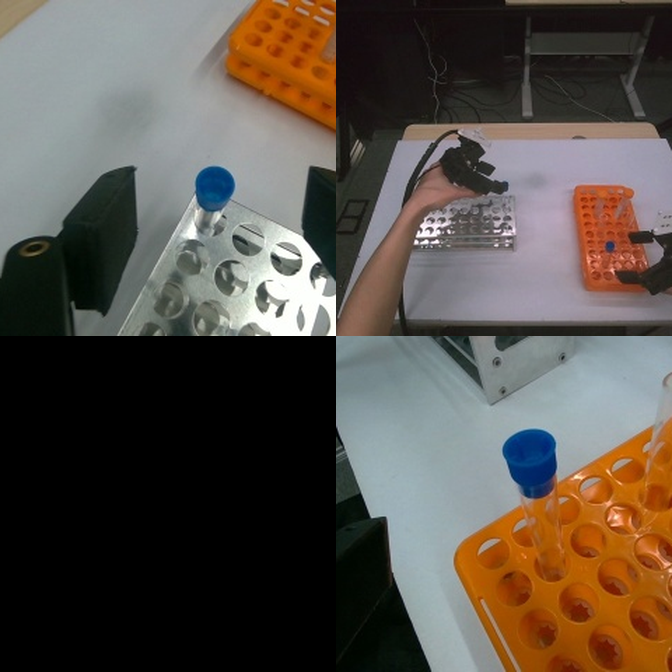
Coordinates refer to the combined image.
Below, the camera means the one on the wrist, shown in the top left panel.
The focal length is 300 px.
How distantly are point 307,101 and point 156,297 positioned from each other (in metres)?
0.226

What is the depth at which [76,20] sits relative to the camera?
33.9cm

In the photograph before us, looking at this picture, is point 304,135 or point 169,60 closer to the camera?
point 304,135

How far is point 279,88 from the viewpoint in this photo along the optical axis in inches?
11.17

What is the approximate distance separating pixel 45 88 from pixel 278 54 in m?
0.222

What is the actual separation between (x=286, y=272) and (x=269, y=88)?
0.185 m

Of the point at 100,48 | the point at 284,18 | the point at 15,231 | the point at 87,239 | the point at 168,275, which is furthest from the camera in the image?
the point at 100,48

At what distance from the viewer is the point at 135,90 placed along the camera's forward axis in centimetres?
30.2

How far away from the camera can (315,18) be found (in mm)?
314

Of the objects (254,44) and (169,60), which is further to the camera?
(169,60)

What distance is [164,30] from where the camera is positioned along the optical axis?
0.339 m

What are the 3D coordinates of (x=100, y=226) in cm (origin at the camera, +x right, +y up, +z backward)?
(-1.5, -1.3, -7.0)

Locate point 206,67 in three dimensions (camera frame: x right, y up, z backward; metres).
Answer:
(0.041, 0.106, -0.318)

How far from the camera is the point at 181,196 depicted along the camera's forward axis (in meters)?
0.256

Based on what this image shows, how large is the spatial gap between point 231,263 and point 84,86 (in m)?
0.223

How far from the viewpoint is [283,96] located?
28.3cm

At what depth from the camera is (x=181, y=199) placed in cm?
25.5
